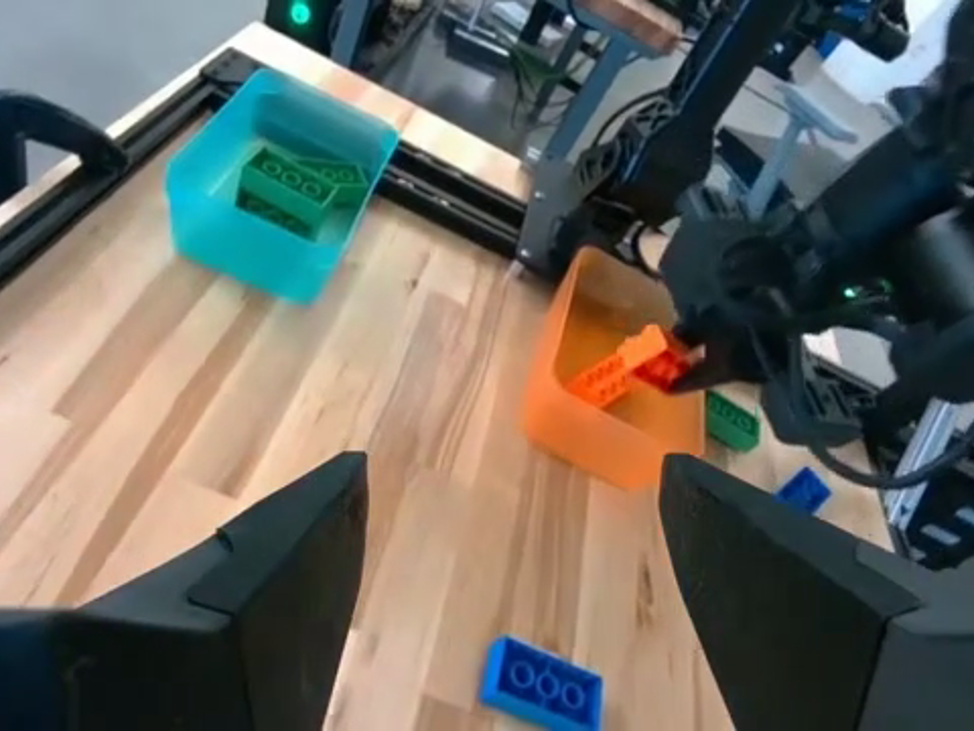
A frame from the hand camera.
The lateral shift required before the jaws line up with the green block at (x=281, y=181) is 0.15 meters to the left.
Aligning the fingers with the green block at (x=281, y=181), as seen in the wrist camera, takes a vertical move of 0.02 meters up.
The distance from the fingertips to the blue block at (x=536, y=687) is 0.29 meters.
